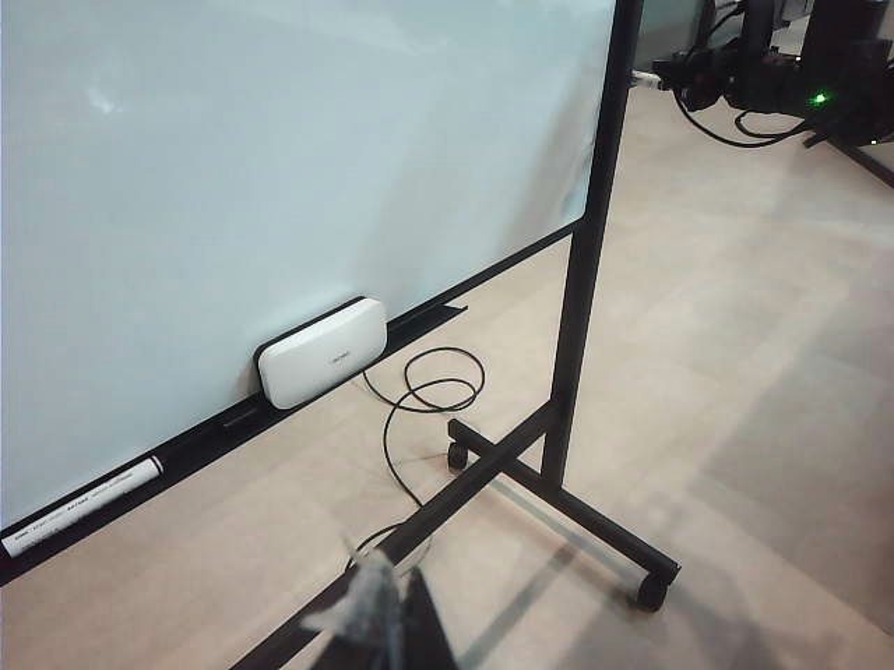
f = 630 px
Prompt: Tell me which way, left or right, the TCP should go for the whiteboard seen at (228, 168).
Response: left

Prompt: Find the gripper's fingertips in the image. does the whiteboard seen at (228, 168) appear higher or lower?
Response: higher

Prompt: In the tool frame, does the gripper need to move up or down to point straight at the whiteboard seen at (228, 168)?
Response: down

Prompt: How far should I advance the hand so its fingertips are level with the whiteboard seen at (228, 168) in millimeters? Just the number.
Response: 386

